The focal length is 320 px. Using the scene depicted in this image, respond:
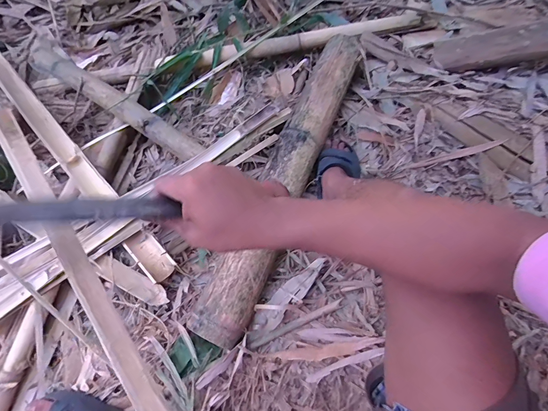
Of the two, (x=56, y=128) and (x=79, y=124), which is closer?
(x=56, y=128)

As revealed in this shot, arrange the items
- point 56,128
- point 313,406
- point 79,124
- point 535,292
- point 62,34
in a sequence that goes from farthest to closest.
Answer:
point 62,34 → point 79,124 → point 56,128 → point 313,406 → point 535,292

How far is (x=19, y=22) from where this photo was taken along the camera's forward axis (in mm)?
1091

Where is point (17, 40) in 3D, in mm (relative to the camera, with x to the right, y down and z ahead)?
(-864, -555, 1072)

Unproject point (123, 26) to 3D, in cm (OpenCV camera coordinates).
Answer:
(-54.4, -64.3, 114.8)

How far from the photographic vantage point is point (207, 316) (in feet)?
2.074

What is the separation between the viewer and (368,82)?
92.6 cm

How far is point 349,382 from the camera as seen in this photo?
0.606 meters

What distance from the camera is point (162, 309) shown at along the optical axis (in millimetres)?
744

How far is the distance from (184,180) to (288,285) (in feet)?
1.514

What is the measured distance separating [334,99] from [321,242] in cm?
62.5

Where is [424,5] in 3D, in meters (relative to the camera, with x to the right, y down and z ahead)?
(0.491, -0.654, 1.041)

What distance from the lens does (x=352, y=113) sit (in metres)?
0.896

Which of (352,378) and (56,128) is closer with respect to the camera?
(352,378)

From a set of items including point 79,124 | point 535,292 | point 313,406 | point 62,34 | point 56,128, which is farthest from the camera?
point 62,34

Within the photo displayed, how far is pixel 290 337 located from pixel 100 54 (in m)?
1.113

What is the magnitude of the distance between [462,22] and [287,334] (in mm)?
946

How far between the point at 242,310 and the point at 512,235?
1.659 ft

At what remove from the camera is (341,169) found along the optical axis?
2.468 ft

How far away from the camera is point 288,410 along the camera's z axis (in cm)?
59.5

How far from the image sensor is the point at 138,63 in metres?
1.015

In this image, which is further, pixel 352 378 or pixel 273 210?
pixel 352 378

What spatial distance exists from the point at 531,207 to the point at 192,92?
944 millimetres
